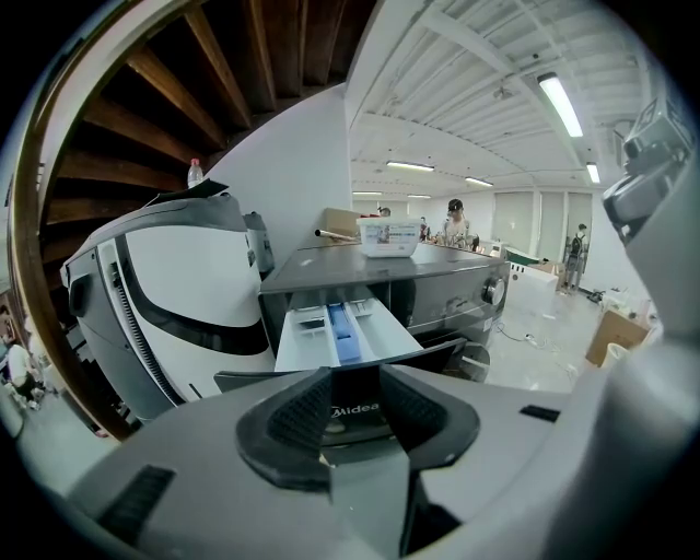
**Question:** What distance is the drawer @ (311, 339) from the camera at? No need to be exact. If it isn't there, say 'None'.
**Answer:** 8 in

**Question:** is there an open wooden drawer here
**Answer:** no

**Question:** For this image, determine the depth of point (258, 256). No need to be exact.
**Answer:** 40 in

